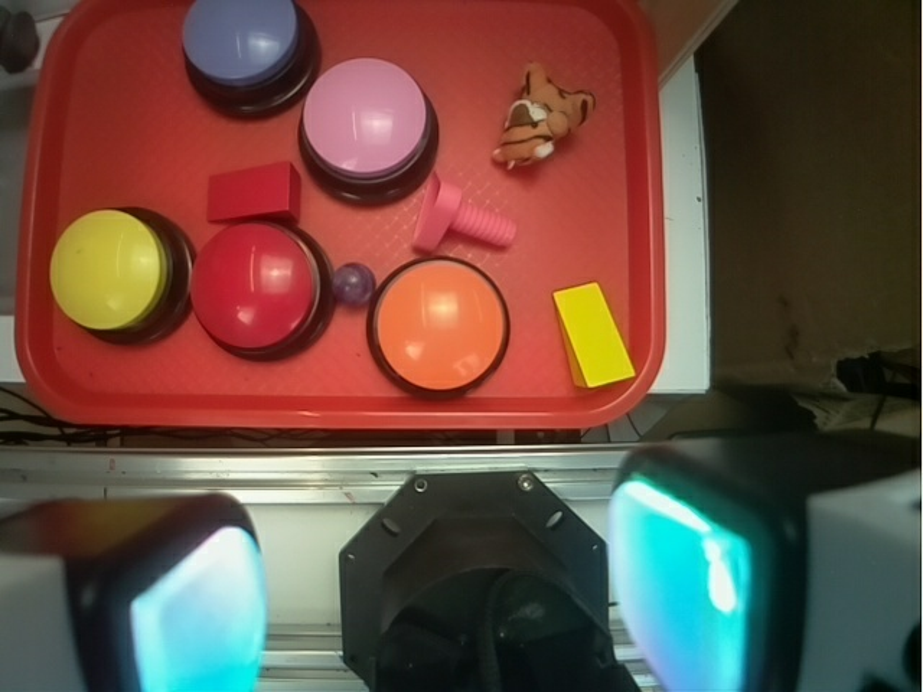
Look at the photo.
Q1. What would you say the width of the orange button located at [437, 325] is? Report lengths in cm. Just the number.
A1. 8.5

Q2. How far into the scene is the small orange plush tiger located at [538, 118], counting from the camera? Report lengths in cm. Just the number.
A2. 27.6

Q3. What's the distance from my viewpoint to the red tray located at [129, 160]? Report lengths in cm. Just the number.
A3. 31.1

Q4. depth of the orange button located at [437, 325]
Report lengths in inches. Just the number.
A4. 11.0

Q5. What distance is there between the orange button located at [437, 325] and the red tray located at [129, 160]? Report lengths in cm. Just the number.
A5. 24.3

